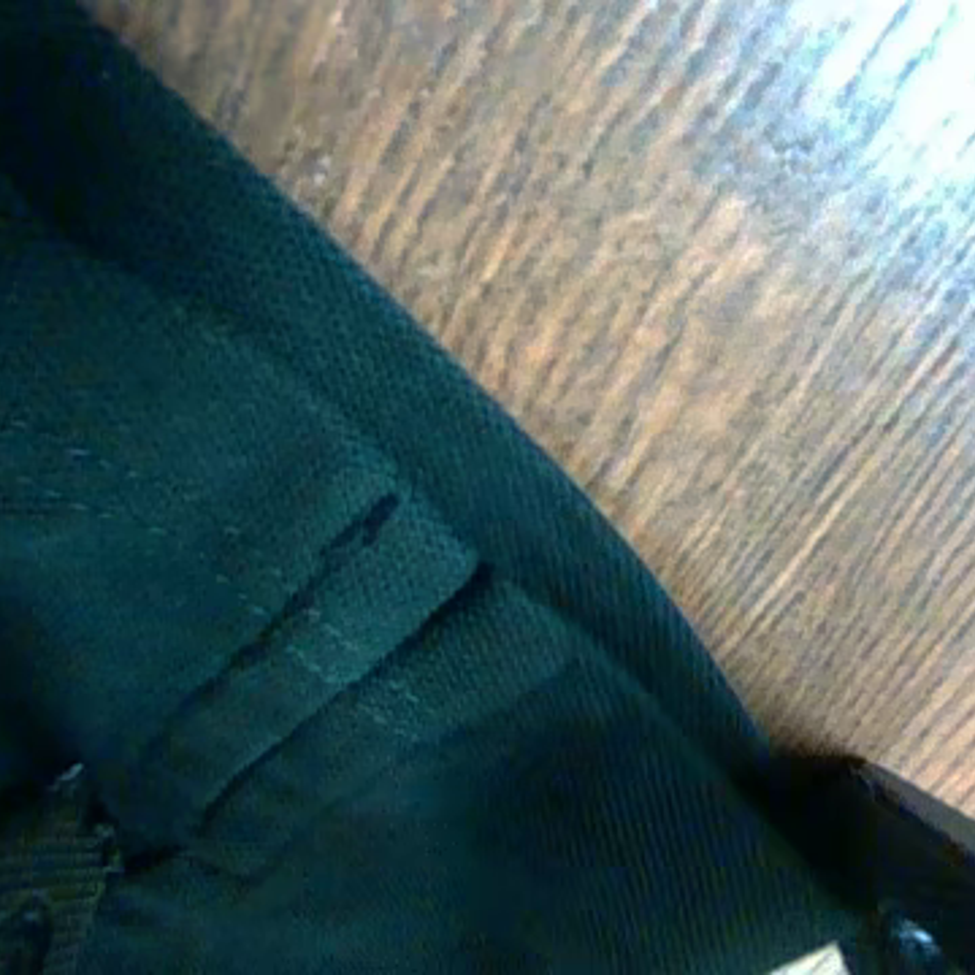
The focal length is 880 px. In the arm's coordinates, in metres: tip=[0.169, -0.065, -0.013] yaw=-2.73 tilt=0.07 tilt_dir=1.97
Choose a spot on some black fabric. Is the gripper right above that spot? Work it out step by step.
Black fabric: pixel (71, 499)
Going straight down, the gripper lands at: (456, 807)
Error right in the picture ≈ -0.033 m
Error up in the picture ≈ 0.040 m
Picture right, in the arm's axes = (cos(yaw), sin(yaw)) = (cos(-2.73), sin(-2.73)) = (-0.916, -0.400)
Picture up, in the arm's axes = (-sin(yaw), cos(yaw)) = (0.400, -0.916)
Move = error right × picture right + error up × picture up = -0.033 × (-0.916, -0.400) + 0.040 × (0.400, -0.916) = (0.046, -0.023) m
Target = tip + move = (0.169, -0.065) + (0.046, -0.023) = (0.215, -0.088) m
Distance to move = √(0.046² + (-0.023)²) = 0.051 m
Lined up (within 0.02 m)? 0.051 ≥ 0.02, so no
